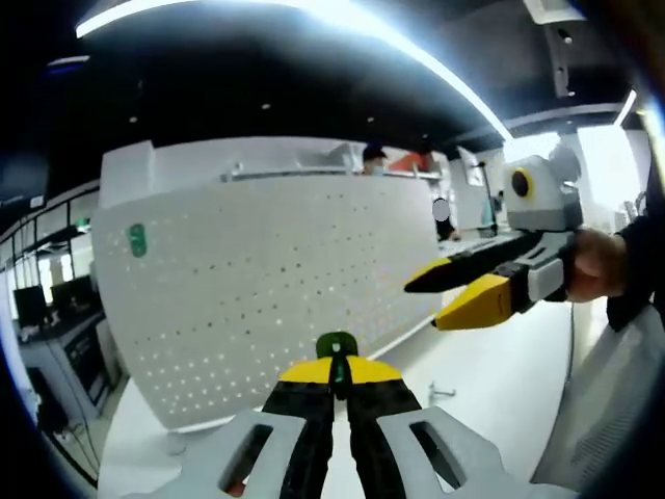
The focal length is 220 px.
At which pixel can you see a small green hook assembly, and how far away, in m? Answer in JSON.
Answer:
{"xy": [336, 344], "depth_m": 0.120}

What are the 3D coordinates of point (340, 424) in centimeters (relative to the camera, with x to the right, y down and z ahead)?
(0.6, 25.0, 25.4)

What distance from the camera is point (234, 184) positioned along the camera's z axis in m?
0.28

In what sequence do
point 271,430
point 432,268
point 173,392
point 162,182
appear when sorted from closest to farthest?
1. point 271,430
2. point 432,268
3. point 173,392
4. point 162,182

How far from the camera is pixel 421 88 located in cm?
231.7

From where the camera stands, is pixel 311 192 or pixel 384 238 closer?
pixel 311 192

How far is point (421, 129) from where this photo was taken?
3.39 m

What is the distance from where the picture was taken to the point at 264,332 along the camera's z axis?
1.004 feet

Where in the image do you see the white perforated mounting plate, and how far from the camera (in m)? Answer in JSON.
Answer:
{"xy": [259, 291], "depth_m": 0.304}

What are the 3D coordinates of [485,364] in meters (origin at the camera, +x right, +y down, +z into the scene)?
(0.269, 0.198, 0.293)

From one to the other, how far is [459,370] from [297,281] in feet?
1.07

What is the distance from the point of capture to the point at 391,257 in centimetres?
44.8

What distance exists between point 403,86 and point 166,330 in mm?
3318

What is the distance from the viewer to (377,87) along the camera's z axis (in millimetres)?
2232

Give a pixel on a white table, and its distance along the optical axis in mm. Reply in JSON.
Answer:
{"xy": [488, 385], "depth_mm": 242}

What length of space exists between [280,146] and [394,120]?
1.85 meters

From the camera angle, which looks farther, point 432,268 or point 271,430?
point 432,268

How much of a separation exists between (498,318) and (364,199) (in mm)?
349

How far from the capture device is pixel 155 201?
0.22 metres

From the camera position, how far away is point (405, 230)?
1.563ft
